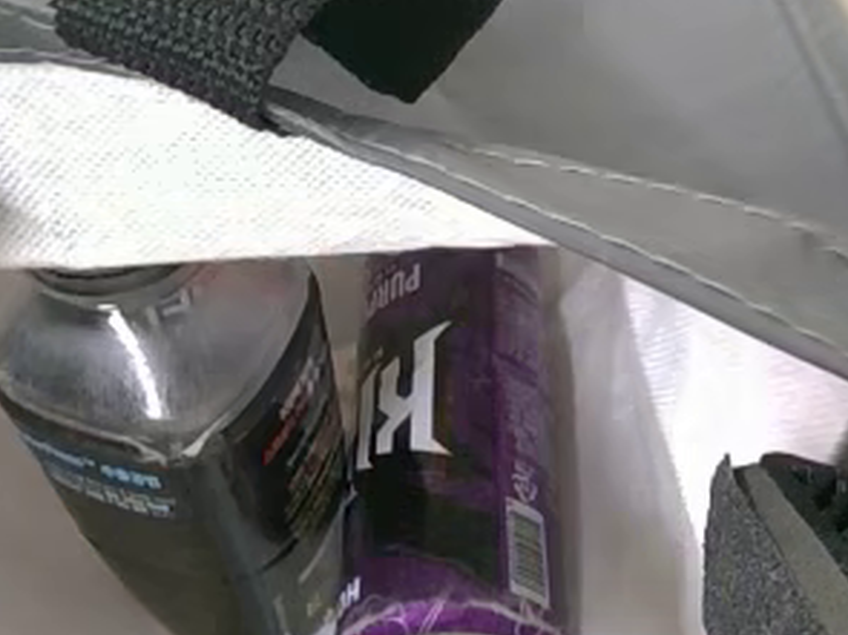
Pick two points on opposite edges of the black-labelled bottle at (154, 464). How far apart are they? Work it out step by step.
True span ≈ 7.5 cm
Opposite edges: (43, 471), (345, 454)
Span in the image = √((345 − 43)² + (471 − 454)²) = 302 px
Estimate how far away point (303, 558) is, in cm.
29.6
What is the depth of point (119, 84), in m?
0.159
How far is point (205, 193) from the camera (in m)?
0.170
